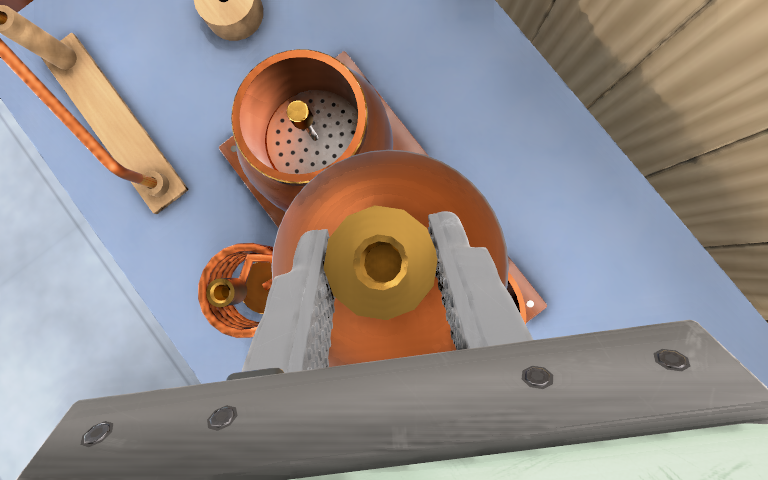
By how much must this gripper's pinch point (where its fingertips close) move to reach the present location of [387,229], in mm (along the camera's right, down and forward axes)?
(2, -5, -26)

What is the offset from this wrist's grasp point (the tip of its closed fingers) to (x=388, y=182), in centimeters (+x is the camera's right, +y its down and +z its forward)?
(0.3, -2.6, 2.4)

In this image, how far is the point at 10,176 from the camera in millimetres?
1321

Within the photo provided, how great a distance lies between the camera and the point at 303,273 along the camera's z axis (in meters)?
0.131

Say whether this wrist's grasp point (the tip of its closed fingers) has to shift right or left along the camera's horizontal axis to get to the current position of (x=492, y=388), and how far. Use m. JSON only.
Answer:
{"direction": "right", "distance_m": 0.018}

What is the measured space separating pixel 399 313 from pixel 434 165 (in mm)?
91

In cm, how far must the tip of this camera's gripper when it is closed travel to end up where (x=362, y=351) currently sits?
5.1

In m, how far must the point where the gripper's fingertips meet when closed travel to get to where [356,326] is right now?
0.038

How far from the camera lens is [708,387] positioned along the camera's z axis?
0.063 m

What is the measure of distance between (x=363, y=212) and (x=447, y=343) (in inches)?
3.19

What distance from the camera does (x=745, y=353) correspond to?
490mm

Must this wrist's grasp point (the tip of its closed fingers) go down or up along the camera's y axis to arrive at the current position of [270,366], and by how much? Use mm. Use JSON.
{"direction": "down", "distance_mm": 26}

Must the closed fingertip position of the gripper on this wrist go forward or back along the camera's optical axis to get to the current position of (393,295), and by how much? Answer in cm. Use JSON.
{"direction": "back", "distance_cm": 2.8}

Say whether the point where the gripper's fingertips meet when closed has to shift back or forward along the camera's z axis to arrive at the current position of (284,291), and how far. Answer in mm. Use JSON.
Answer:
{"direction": "back", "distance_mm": 40}

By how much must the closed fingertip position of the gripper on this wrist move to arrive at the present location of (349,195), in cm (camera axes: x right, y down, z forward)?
(-1.4, -2.1, 2.3)

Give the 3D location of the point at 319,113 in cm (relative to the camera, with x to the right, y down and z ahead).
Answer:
(-6.1, -12.0, 41.4)

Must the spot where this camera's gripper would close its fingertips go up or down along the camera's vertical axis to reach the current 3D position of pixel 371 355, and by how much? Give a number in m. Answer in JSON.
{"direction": "down", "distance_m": 0.047}

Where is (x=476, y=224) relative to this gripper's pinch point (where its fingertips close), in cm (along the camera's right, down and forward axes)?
(4.2, -0.9, 2.9)

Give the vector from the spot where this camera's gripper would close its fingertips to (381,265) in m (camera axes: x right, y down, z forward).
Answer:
(0.000, 0.007, -0.009)
